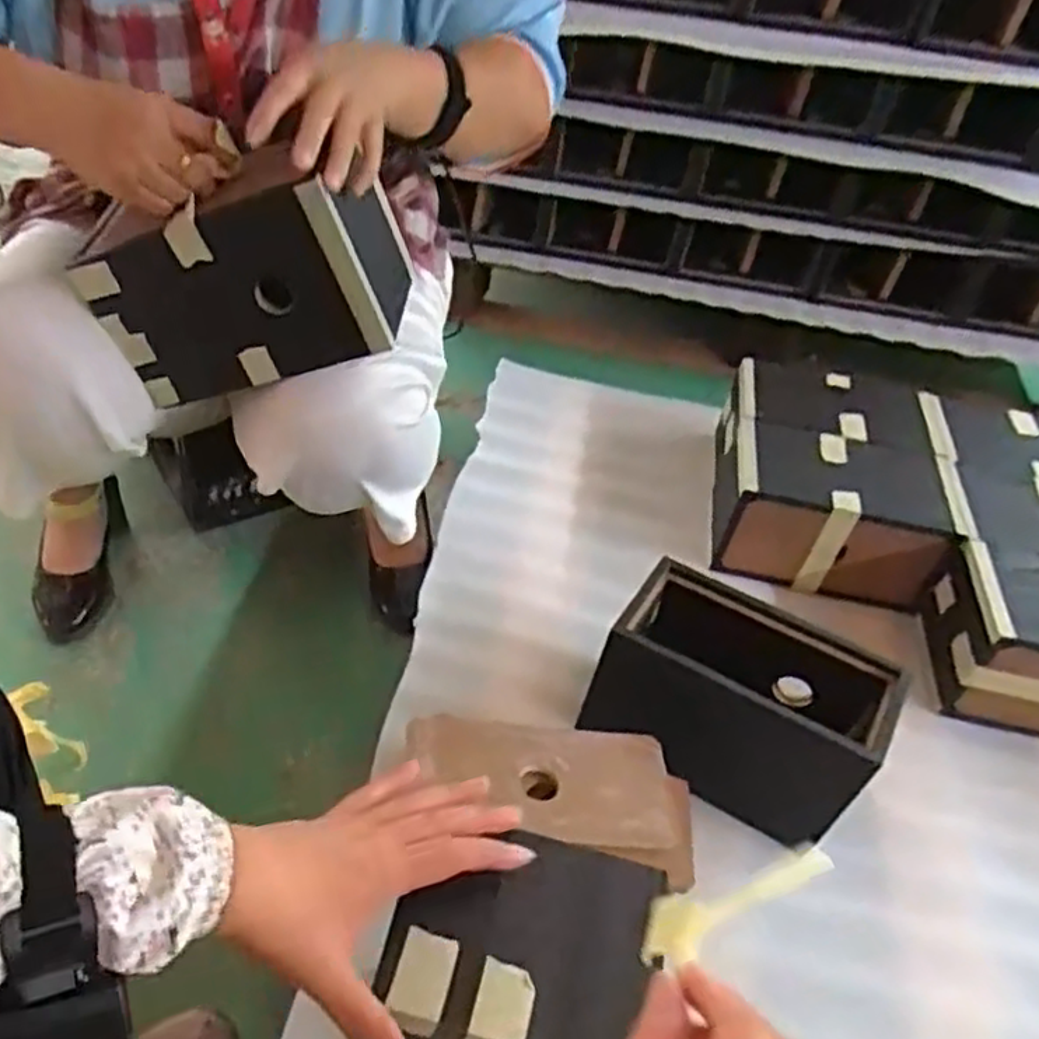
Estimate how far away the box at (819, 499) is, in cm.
100.9
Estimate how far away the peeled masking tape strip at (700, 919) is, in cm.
36.9
